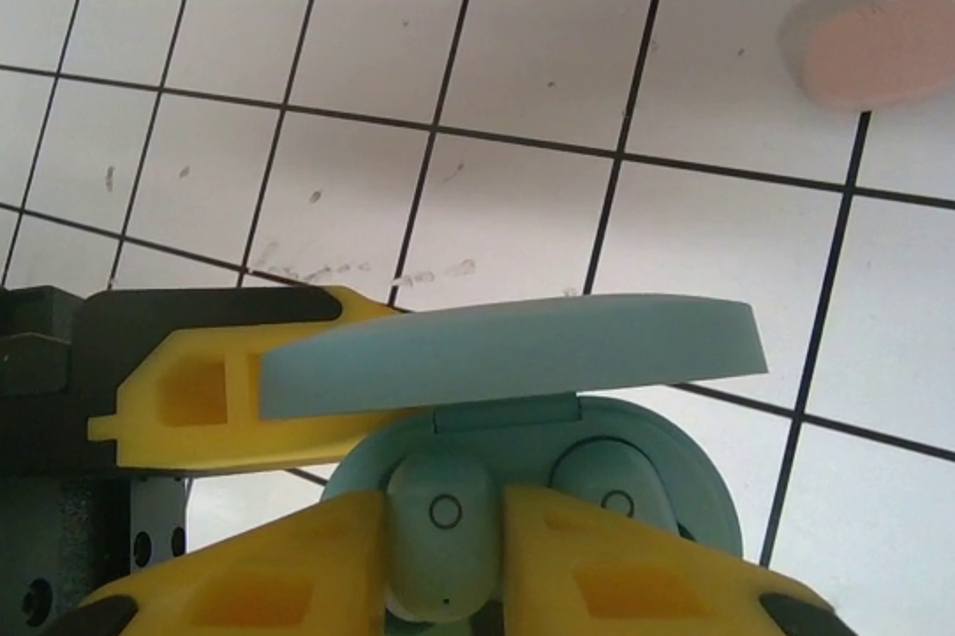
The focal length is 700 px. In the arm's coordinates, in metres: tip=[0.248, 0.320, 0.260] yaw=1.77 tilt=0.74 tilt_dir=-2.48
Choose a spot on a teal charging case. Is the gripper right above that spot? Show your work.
Teal charging case: at (666, 455)
Going straight down, the gripper lands at: (443, 524)
Error right in the picture ≈ 0.028 m
Error up in the picture ≈ 0.009 m
Picture right, in the arm's axes = (cos(yaw), sin(yaw)) = (cos(1.77), sin(1.77)) = (-0.198, 0.980)
Picture up, in the arm's axes = (-sin(yaw), cos(yaw)) = (-0.980, -0.198)
Move = error right * picture right + error up * picture up = 0.028 * (-0.198, 0.980) + 0.009 * (-0.980, -0.198) = (-0.014, 0.026) m
Target = tip + move = (0.248, 0.320) + (-0.014, 0.026) = (0.234, 0.346) m
Length of the move = sqrt((-0.014)^2 + 0.026^2) = 0.030 m
Lined up (within 0.02 m)? 0.030 >= 0.02, so no
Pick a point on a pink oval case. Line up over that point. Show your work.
Pink oval case: at (887, 39)
Going straight down, the gripper lands at: (443, 524)
Error right in the picture ≈ 0.112 m
Error up in the picture ≈ 0.162 m
Picture right, in the arm's axes = (cos(yaw), sin(yaw)) = (cos(1.77), sin(1.77)) = (-0.198, 0.980)
Picture up, in the arm's axes = (-sin(yaw), cos(yaw)) = (-0.980, -0.198)
Move = error right * picture right + error up * picture up = 0.112 * (-0.198, 0.980) + 0.162 * (-0.980, -0.198) = (-0.181, 0.078) m
Target = tip + move = (0.248, 0.320) + (-0.181, 0.078) = (0.067, 0.398) m
Length of the move = sqrt((-0.181)^2 + 0.078^2) = 0.197 m
Lined up to begin with (within 0.02 m)? 0.197 >= 0.02, so no
